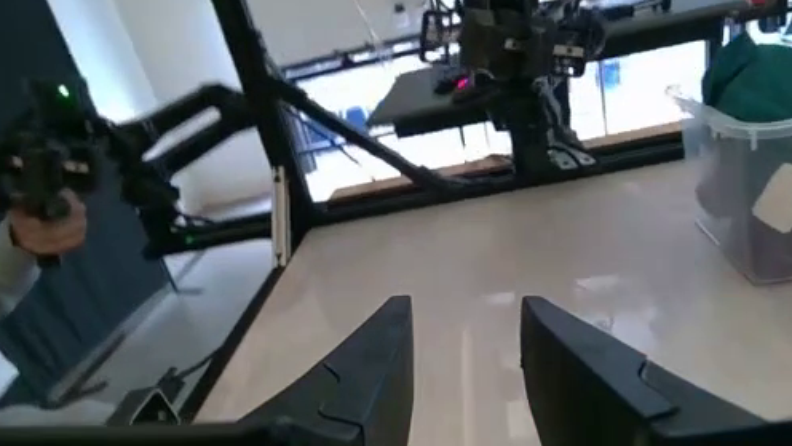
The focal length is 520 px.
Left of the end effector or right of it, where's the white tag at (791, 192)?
Right
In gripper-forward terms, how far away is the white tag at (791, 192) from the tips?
About 29.9 cm
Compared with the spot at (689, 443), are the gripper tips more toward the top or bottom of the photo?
Top
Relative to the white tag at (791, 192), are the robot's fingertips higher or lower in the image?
Lower
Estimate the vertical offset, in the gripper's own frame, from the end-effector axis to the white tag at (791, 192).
6.1 cm down
